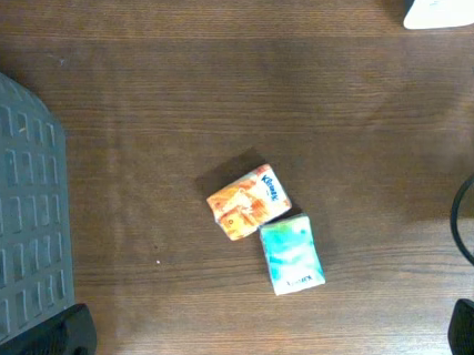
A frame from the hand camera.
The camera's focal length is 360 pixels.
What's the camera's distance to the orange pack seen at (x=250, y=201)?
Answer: 0.372 meters
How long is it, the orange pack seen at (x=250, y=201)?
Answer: 0.075 meters
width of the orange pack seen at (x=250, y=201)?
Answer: 0.053 meters
